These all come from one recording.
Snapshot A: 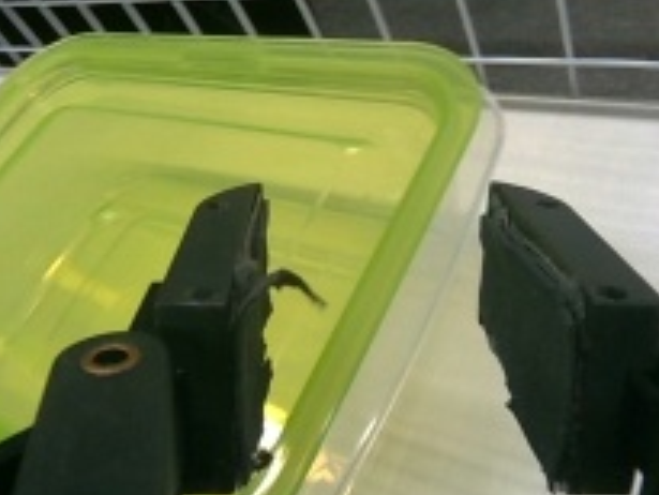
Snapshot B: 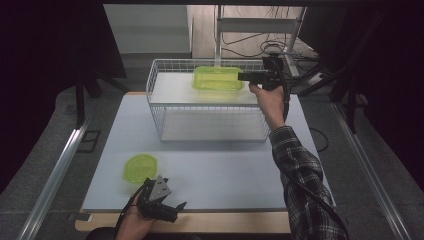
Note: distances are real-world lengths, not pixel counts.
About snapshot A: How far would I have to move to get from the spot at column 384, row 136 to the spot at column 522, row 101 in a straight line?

6.0 cm.

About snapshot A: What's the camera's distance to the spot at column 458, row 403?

15.2 cm.

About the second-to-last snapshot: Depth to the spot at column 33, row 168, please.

19.0 cm.

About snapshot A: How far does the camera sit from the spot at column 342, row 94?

16.0 cm.

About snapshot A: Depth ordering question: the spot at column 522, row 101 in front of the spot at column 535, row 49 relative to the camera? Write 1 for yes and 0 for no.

1

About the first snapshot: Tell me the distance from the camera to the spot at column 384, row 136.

15.5 cm.

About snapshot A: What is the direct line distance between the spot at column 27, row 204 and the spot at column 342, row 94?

9.1 cm.

